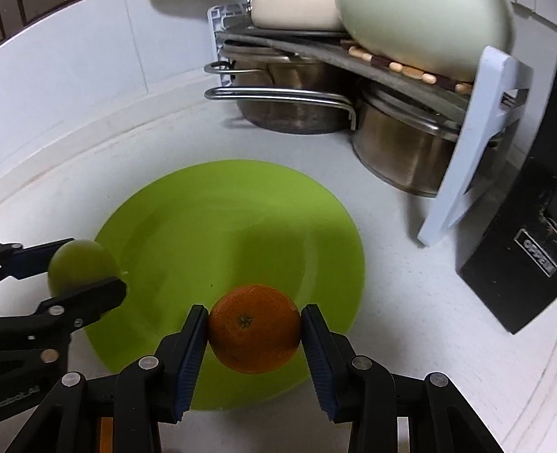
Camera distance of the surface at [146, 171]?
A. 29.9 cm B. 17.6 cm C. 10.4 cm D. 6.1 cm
A. 29.9 cm
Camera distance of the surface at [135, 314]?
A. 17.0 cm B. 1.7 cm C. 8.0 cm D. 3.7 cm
A. 17.0 cm
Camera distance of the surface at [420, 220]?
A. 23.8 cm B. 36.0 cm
A. 23.8 cm
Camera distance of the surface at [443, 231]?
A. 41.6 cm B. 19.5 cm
B. 19.5 cm
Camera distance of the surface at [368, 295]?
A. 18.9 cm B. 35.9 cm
A. 18.9 cm
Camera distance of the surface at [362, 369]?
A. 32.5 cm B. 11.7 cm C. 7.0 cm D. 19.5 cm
C. 7.0 cm
